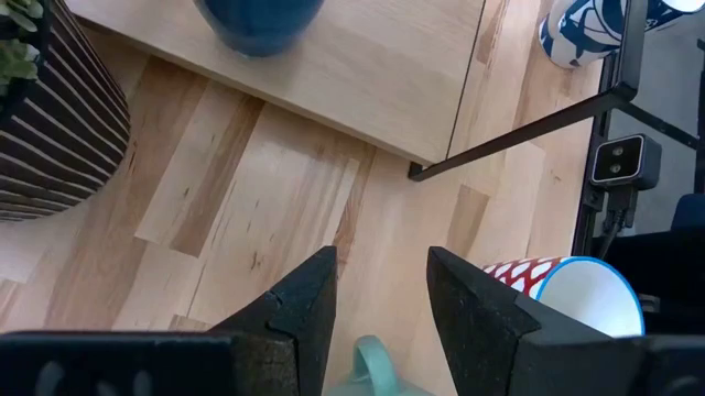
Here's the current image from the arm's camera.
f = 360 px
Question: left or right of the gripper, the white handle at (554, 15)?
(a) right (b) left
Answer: (a)

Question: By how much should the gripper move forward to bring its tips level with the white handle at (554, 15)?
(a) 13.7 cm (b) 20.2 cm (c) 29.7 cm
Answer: (c)

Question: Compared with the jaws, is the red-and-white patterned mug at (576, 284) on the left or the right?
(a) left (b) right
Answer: (b)

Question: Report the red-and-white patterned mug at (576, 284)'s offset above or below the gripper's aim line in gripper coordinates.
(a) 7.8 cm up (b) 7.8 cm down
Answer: (b)

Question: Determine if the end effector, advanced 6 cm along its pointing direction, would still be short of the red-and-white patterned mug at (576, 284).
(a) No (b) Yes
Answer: (b)

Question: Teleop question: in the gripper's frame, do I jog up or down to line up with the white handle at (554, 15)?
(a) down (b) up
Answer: (b)

